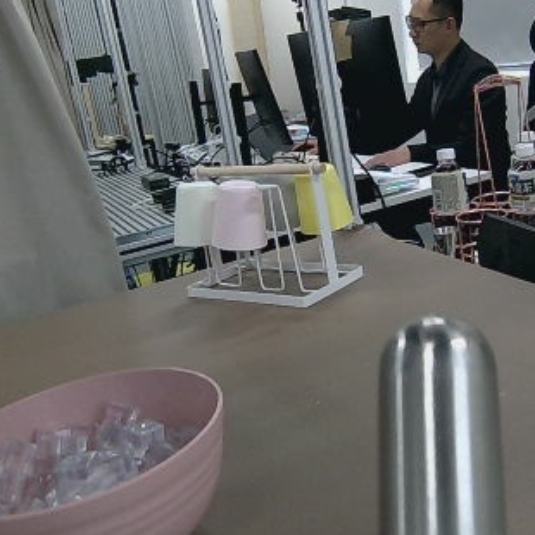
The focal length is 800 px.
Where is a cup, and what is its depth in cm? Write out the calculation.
Location: (239, 207)
Edges: (239, 180), (239, 249)
Span in pixels = 249 - 180 = 69 px
Physical span ~ 9.3 cm
Distance = focal length * physical span / span in pixels = 800 * 9.3 / 69 = 107.8 cm
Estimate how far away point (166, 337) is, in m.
1.007
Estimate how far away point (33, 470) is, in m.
0.579
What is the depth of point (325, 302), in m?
1.038
